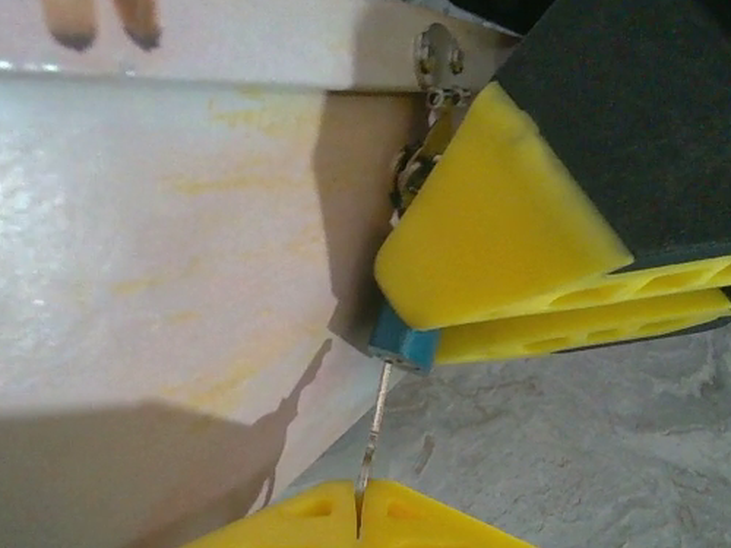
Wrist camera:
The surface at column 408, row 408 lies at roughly 28.0 cm from the camera.
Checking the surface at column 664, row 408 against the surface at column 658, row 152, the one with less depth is the surface at column 658, row 152.
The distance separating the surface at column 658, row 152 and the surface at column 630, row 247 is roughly 1.5 cm.
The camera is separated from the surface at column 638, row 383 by 39.9 cm.
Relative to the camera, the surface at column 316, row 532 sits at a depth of 7.1 cm.
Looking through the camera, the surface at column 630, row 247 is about 7.8 cm away.
